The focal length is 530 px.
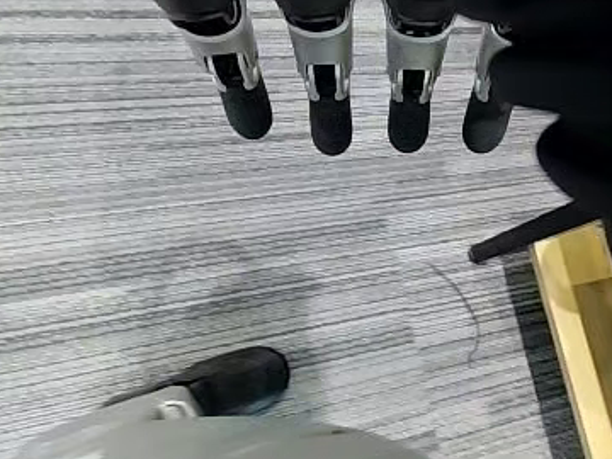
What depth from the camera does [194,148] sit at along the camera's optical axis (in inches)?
23.16

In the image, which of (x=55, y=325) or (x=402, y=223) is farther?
(x=402, y=223)

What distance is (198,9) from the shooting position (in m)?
0.121

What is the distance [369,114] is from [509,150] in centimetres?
18.8

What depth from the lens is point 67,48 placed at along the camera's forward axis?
1.933 feet

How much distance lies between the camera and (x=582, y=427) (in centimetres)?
48.5

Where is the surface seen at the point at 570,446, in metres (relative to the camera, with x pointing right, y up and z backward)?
(0.308, -0.253, -0.589)

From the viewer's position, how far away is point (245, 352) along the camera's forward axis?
0.543m

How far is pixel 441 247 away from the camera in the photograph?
613mm

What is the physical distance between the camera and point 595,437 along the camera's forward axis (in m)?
0.479

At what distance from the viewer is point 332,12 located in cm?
14.7

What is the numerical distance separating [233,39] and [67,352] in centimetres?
46.3

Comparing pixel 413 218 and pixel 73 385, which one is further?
pixel 413 218

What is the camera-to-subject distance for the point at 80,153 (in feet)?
1.861

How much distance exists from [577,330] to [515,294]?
11.3cm

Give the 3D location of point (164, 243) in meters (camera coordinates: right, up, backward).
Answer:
(-0.143, -0.015, -0.561)

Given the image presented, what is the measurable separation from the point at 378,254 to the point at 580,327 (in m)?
0.224

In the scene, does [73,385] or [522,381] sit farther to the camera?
[522,381]

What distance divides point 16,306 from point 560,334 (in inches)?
20.55

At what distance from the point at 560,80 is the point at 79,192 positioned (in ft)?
1.841

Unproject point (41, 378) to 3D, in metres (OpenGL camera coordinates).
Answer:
(-0.242, -0.138, -0.520)
